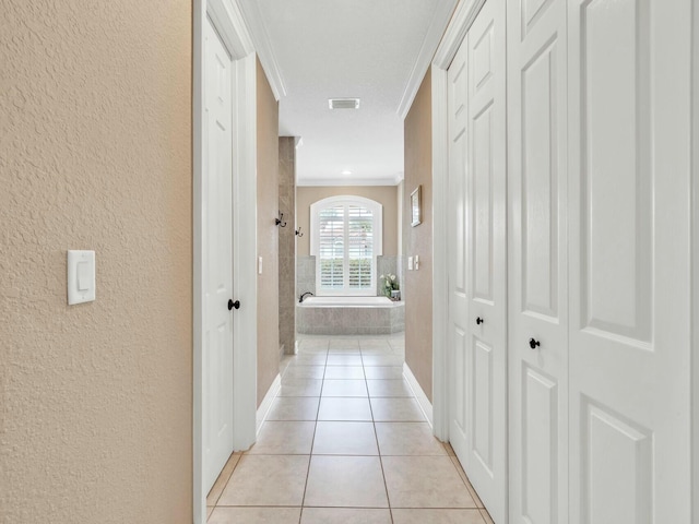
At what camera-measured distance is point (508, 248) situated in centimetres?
156

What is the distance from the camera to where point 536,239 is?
1.35 m

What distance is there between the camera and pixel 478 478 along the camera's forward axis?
6.12 ft

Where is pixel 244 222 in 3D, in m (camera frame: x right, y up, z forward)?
(-0.62, 0.23, 2.35)

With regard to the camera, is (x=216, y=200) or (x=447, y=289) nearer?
(x=216, y=200)

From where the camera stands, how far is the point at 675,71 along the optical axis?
773mm

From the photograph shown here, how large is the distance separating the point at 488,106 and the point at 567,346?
1.11 metres

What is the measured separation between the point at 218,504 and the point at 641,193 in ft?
6.48

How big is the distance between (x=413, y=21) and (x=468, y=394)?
2154mm

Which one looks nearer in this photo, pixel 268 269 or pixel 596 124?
pixel 596 124

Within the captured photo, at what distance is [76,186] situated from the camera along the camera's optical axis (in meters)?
0.81

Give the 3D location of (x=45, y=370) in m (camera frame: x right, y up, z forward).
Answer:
(-0.55, -0.20, 0.72)

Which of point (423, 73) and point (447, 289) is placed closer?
point (447, 289)

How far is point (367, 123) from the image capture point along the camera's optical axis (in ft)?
13.8

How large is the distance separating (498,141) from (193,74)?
1.18 metres

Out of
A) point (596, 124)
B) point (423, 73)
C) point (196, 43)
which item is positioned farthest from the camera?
point (423, 73)

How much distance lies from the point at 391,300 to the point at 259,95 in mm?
4691

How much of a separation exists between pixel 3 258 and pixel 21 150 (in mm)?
185

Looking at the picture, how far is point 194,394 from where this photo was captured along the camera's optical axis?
1413mm

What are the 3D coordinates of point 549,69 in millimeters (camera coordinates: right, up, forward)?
(627, 603, 1256)

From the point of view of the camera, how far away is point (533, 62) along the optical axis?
1362 millimetres

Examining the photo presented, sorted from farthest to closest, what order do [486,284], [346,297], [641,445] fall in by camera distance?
[346,297] → [486,284] → [641,445]

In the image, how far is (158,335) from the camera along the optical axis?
1157 millimetres
